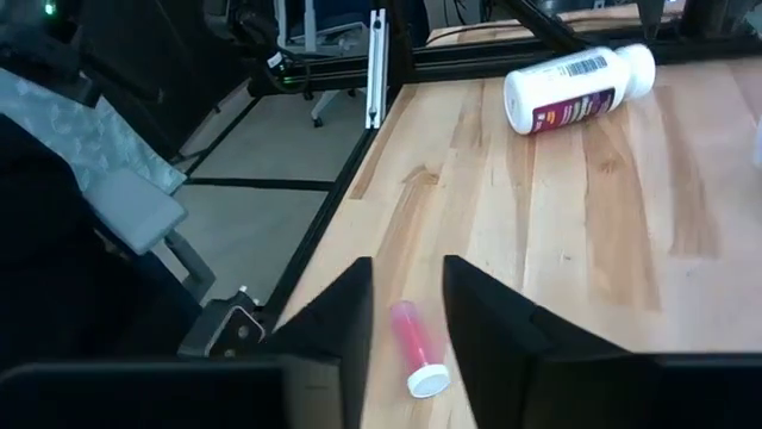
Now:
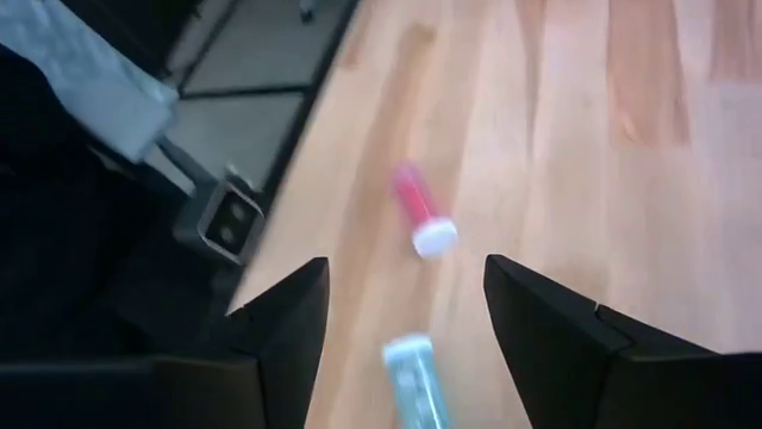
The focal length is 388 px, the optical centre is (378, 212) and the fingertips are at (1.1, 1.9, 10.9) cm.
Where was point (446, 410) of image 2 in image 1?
out of view
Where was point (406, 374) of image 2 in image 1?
out of view
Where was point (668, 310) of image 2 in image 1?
out of view
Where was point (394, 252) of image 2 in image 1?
[387, 392]
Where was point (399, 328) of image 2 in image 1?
out of view
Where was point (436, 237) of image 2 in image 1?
[430, 381]
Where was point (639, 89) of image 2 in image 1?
[614, 252]
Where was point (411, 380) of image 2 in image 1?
out of view
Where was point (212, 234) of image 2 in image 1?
[215, 351]
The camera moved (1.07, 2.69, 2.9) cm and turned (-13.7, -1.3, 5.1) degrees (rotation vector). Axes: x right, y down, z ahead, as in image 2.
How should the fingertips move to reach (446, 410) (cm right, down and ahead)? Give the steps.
In image 1: out of view, so can't triangulate
Estimated depth ~ 20.8 cm
Right of the camera = (x - centre x) * depth / focal length = (446 - 378) * 20.8 / 388 = 3.6 cm
Down from the camera = (y - centre y) * depth / focal length = (410 - 212) * 20.8 / 388 = 10.6 cm
From the fingertips = (right, down, depth) - fingertips = (3.6, 10.6, 20.8) - (1.1, 1.9, 10.9) = (2.5, 8.7, 9.9) cm
Would closing now pinch that exact spot? no
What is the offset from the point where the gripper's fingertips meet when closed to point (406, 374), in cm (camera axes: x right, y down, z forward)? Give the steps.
In image 1: out of view, so can't triangulate
Estimated depth ~ 20.8 cm
Right of the camera = (x - centre x) * depth / focal length = (406 - 378) * 20.8 / 388 = 1.5 cm
Down from the camera = (y - centre y) * depth / focal length = (374 - 212) * 20.8 / 388 = 8.7 cm
From the fingertips = (right, down, depth) - fingertips = (1.5, 8.7, 20.8) - (1.1, 1.9, 10.9) = (0.4, 6.8, 9.9) cm
Would closing now pinch that exact spot? no
